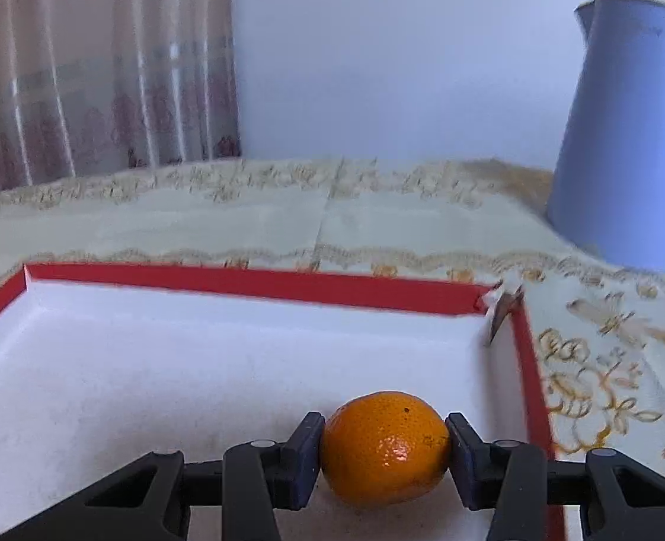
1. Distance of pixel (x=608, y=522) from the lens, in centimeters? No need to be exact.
roughly 5 centimeters
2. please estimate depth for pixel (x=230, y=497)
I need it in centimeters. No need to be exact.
roughly 7 centimeters
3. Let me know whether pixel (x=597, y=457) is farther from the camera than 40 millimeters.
yep
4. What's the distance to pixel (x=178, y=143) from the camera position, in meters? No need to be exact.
roughly 1.12 meters
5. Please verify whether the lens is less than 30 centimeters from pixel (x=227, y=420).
yep
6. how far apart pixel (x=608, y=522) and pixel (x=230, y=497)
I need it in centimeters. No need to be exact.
roughly 7 centimeters
